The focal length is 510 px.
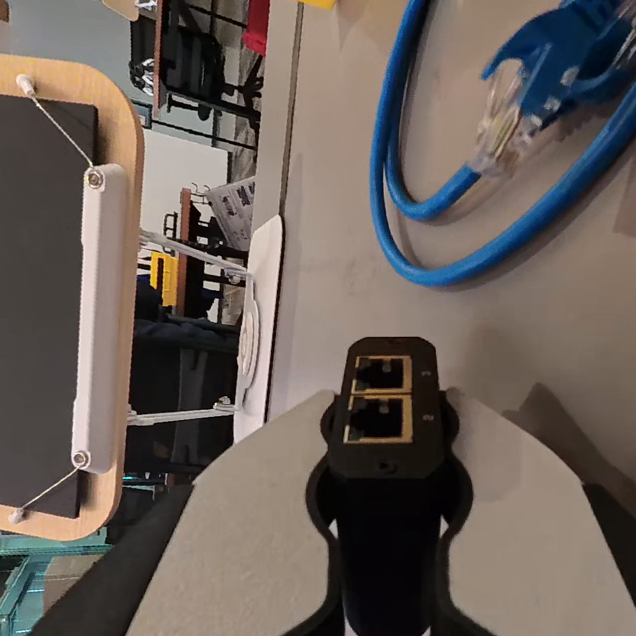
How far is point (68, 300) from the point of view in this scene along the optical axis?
39.9 centimetres

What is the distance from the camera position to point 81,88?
1.369 feet

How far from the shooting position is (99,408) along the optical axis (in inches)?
15.22

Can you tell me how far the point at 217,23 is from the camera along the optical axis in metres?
5.523
